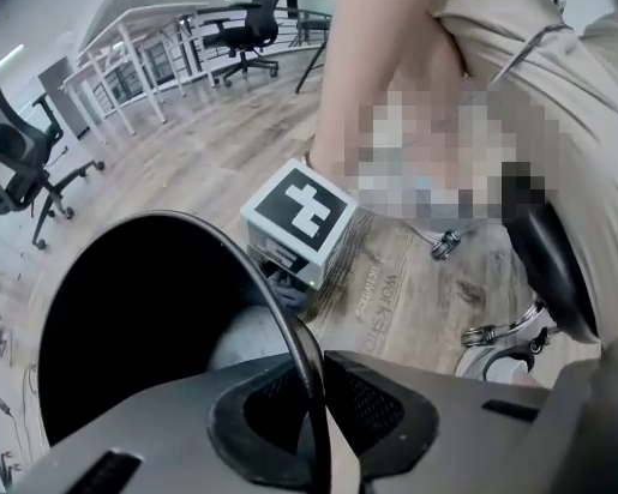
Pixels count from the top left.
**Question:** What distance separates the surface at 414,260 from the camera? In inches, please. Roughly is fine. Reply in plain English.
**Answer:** The estimated depth of the surface at 414,260 from the camera is 13 in.

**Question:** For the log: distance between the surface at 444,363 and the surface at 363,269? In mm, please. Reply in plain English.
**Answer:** The actual distance between the surface at 444,363 and the surface at 363,269 is close to 231 mm.

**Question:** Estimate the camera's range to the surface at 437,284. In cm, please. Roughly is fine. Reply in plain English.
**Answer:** The surface at 437,284 sits 30 cm from the camera.

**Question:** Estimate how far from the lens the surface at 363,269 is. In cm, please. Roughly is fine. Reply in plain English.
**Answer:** The camera sees the surface at 363,269 at a depth of 33 cm.

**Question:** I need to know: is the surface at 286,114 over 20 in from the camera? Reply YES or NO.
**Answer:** YES.

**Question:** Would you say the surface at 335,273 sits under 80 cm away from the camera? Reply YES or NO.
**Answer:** YES.

